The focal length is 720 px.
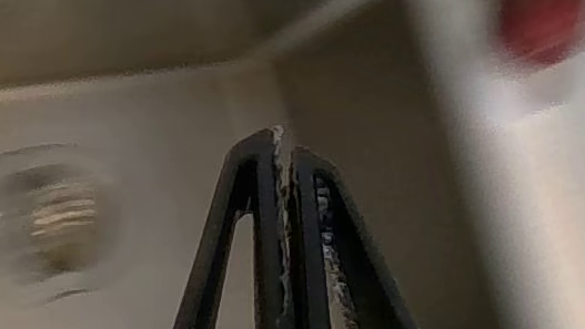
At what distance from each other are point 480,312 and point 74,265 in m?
0.32

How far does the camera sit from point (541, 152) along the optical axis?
2.026 ft

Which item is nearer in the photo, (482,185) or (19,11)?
(19,11)

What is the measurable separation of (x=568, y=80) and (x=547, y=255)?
0.16 metres

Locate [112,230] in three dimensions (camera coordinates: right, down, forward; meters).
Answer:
(-0.147, 0.054, 0.573)

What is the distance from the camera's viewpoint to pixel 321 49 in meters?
0.67

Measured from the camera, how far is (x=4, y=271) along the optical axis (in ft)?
1.66

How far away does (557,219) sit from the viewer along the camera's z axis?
0.60m

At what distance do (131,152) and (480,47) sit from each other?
29.6cm

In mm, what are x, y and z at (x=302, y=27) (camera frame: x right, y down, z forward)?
(6, -123, 663)

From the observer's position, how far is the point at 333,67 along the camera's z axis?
65.9cm

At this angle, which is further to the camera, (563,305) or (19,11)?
(563,305)

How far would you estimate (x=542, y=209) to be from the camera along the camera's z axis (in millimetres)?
591

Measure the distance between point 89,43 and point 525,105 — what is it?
0.35 metres

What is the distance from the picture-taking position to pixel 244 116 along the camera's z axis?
0.70 metres

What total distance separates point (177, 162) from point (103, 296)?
141 mm

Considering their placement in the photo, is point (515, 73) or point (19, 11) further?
point (515, 73)

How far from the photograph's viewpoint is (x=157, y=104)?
635 millimetres

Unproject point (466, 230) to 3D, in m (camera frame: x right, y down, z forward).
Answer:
(0.136, 0.054, 0.592)

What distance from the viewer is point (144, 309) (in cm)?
57.5

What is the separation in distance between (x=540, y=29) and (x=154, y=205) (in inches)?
13.12
